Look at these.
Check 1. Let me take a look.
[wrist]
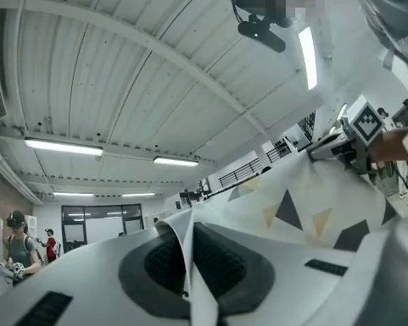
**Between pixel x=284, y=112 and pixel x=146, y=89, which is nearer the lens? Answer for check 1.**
pixel x=146, y=89

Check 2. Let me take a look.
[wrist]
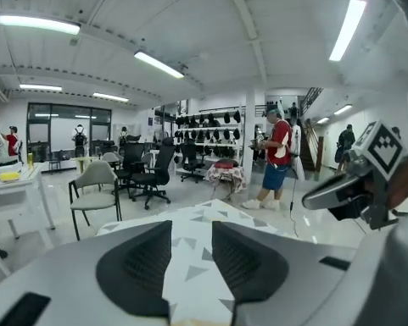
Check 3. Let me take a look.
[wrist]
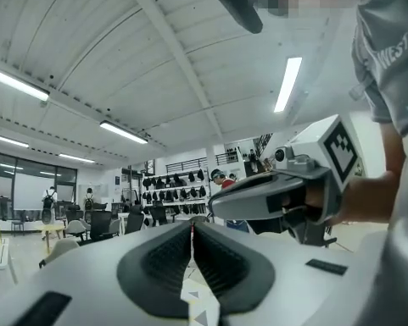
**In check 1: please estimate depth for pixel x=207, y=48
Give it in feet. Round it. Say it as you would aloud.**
four feet

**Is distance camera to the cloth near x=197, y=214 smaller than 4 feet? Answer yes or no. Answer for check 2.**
yes

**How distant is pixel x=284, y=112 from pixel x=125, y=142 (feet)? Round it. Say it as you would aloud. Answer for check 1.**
twelve feet

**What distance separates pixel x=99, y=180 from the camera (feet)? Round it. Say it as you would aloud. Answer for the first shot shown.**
ten feet

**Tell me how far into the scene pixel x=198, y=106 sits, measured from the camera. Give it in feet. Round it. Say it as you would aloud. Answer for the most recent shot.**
eight feet

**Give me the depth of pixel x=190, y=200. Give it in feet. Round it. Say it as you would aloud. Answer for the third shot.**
eleven feet

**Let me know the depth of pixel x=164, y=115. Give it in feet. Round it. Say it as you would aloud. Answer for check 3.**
eight feet

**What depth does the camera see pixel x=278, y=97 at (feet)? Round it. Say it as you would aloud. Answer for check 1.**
eight feet

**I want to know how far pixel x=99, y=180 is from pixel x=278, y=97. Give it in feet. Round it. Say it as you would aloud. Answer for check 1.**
seventeen feet

